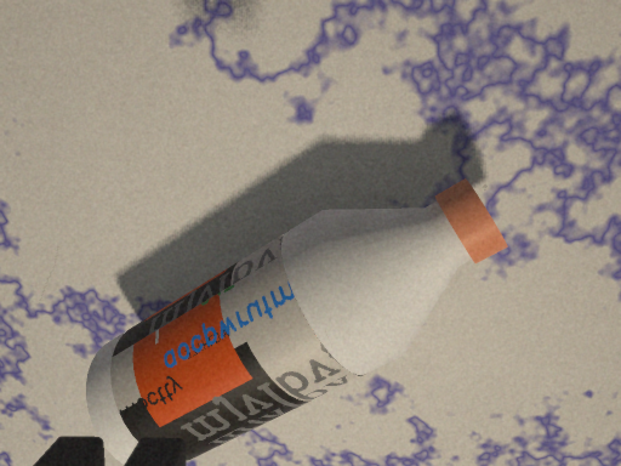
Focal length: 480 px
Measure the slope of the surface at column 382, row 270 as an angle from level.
Approx. 37°.
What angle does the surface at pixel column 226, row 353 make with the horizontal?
Approx. 24°.
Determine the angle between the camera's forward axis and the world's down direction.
Approx. 22°.
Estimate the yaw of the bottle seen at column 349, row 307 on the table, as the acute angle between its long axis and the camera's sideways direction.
Approx. 34°.
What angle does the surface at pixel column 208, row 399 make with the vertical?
Approx. 87°.
